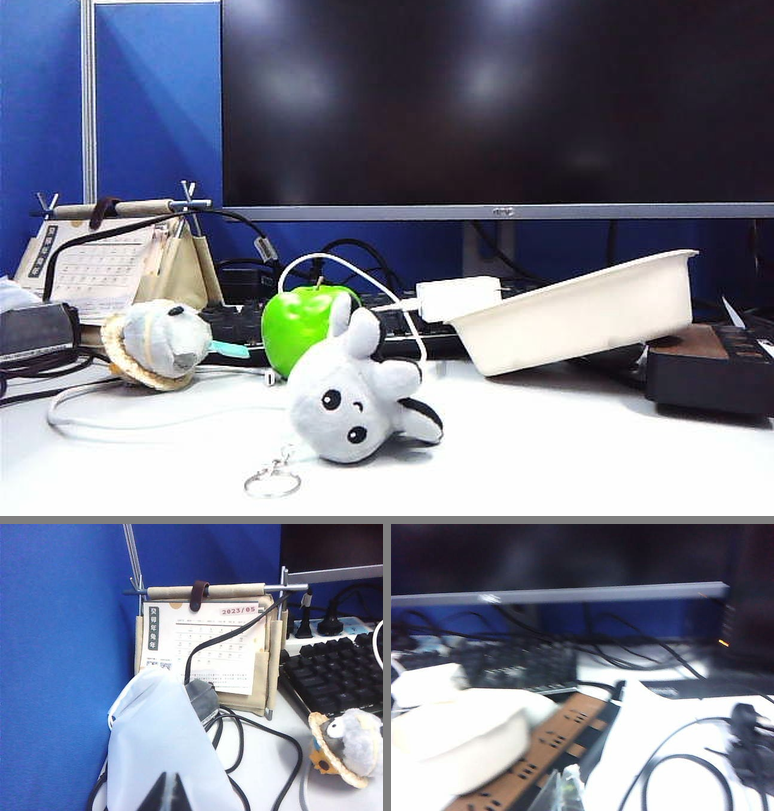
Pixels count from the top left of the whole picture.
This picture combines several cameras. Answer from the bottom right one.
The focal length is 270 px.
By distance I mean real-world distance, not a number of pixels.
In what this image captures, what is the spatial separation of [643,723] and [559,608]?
308 mm

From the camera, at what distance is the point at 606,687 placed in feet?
1.365

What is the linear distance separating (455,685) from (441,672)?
23 millimetres

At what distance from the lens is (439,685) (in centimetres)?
33.2

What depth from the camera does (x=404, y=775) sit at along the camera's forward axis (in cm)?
29.7

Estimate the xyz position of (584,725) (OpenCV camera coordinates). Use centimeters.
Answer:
(-0.1, 6.5, 29.8)

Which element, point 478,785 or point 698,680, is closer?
point 478,785

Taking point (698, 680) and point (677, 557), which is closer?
point (677, 557)

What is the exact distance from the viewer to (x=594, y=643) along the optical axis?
53.9cm

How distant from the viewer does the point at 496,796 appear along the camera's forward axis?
0.224 meters

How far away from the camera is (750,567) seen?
1.062ft

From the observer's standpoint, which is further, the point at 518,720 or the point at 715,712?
the point at 715,712

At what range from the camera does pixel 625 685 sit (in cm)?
41.1

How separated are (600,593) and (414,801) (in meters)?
0.311

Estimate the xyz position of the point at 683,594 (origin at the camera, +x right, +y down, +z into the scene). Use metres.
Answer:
(0.125, -0.092, 0.351)

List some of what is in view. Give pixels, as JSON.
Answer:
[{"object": "white bowl", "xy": [462, 733]}]

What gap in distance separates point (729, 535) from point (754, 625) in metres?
0.121

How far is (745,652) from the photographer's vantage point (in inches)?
15.11
